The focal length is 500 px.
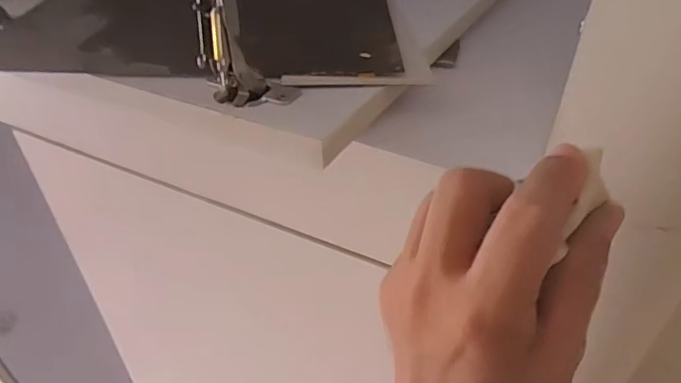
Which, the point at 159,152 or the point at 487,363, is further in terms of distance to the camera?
the point at 159,152

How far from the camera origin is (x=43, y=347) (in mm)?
1342

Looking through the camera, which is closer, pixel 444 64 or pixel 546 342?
pixel 546 342

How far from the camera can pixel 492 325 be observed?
177 mm

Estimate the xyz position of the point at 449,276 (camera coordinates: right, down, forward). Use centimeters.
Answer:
(4.3, 3.3, 18.9)

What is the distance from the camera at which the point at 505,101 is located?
0.368 m

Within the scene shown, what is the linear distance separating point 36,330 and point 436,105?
1.300 meters

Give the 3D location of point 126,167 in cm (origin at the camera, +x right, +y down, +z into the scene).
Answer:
(-19.0, -2.1, 48.3)

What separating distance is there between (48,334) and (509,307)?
4.737 ft

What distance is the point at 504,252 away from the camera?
0.175m

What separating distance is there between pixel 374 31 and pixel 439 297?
268 mm

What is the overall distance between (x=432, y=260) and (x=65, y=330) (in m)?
1.444

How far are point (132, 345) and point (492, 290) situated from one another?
696 millimetres

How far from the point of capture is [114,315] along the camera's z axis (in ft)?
2.328

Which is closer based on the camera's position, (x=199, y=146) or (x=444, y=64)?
(x=444, y=64)

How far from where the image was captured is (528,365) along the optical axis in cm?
19.0

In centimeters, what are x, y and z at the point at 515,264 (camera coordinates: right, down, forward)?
(6.4, 2.6, 17.4)

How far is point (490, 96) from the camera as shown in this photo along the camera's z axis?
0.374 metres

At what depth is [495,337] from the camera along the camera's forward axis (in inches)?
7.02

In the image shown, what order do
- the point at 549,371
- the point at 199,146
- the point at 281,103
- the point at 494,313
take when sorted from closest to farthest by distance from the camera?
1. the point at 494,313
2. the point at 549,371
3. the point at 281,103
4. the point at 199,146

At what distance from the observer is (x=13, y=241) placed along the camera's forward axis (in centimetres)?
122.8

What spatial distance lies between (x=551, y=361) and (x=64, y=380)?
1.521 meters

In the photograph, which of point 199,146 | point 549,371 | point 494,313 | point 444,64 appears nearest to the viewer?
point 494,313
